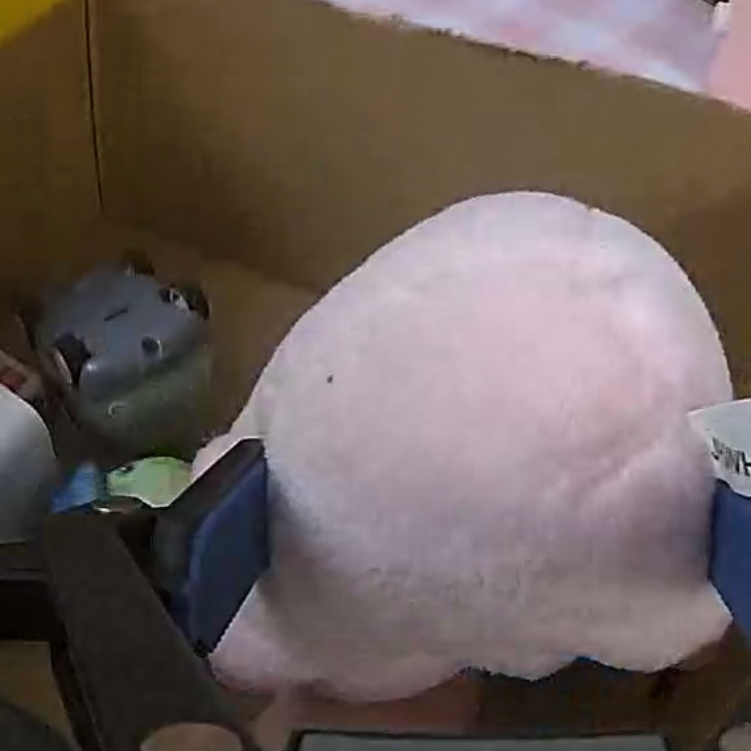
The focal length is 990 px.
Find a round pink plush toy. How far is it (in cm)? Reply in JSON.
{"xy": [498, 446], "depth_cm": 12.1}
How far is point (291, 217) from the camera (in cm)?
32.2
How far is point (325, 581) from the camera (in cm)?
12.6
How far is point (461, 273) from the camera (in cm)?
13.5
